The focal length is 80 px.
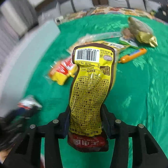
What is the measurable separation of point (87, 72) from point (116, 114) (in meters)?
0.091

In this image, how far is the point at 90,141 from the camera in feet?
0.270

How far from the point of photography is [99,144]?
0.079 meters

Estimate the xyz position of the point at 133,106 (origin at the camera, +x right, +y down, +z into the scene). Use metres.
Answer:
(0.091, 0.040, 0.122)

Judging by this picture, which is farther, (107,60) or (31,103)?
(31,103)

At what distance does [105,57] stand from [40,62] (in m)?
0.291

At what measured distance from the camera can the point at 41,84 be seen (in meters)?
0.226

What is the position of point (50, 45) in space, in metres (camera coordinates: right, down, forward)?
(-0.163, -0.186, 0.326)

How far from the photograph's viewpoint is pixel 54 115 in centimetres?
16.6

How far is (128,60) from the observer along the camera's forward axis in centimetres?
16.2

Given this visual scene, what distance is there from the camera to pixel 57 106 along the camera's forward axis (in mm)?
173

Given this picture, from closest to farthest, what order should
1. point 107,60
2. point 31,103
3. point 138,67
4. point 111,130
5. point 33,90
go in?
point 111,130
point 107,60
point 138,67
point 31,103
point 33,90

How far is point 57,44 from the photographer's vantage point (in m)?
0.306

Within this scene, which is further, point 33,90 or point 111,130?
point 33,90

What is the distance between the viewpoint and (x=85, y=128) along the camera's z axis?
0.089 metres

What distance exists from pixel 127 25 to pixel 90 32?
171 mm

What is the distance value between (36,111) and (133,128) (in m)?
0.211
